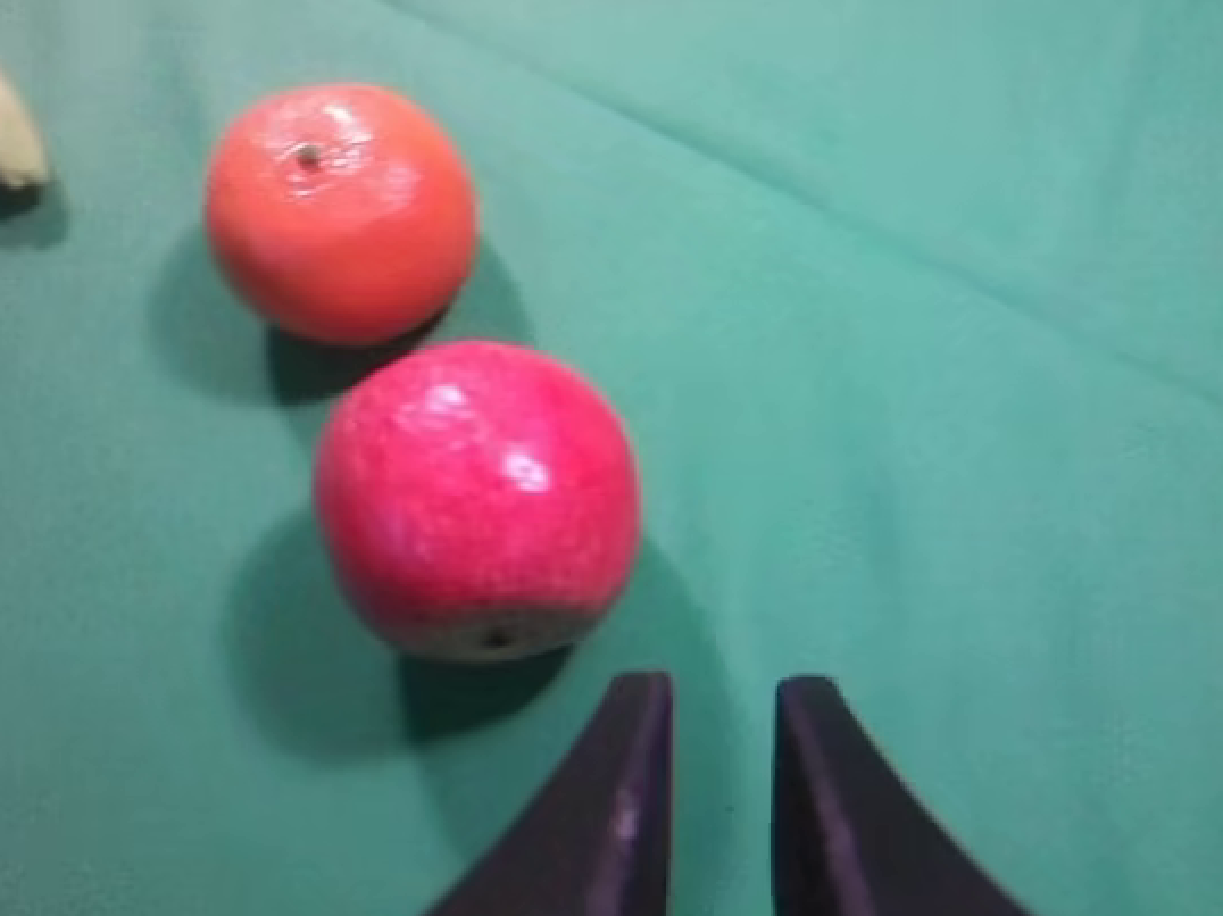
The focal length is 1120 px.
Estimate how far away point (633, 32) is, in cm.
38.5
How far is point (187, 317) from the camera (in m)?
0.352
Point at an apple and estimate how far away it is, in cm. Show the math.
Pixel: (476, 498)
Endpoints: (314, 502), (639, 502)
Size in the image = 639 - 314 = 325 px
True size: about 7.5 cm
Depth = focal length * true size / size in the image = 1120 * 7.5 / 325 = 25.8 cm
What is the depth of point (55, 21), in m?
0.399
